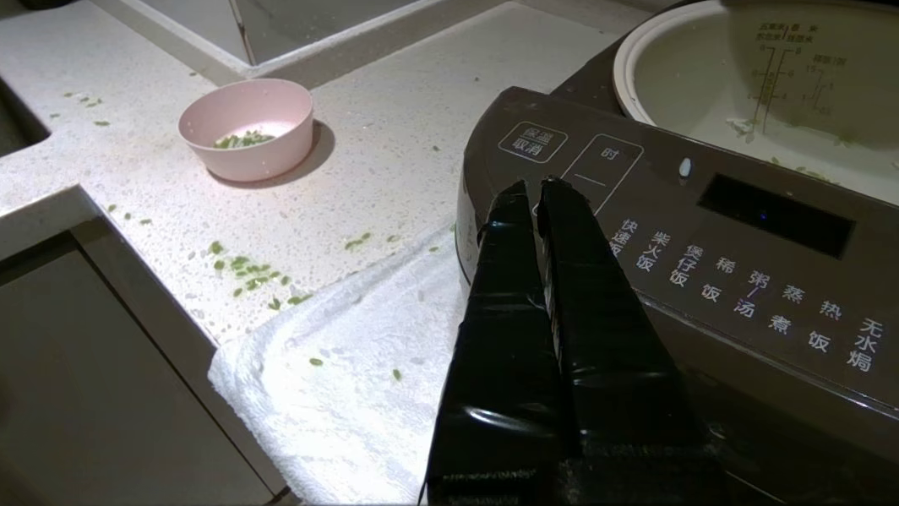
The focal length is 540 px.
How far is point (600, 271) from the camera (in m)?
0.101
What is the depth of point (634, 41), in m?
0.314
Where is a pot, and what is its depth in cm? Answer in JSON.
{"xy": [843, 95], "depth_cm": 38.2}
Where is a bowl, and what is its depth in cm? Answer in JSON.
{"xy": [247, 127], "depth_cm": 55.1}
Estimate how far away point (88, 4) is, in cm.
79.9
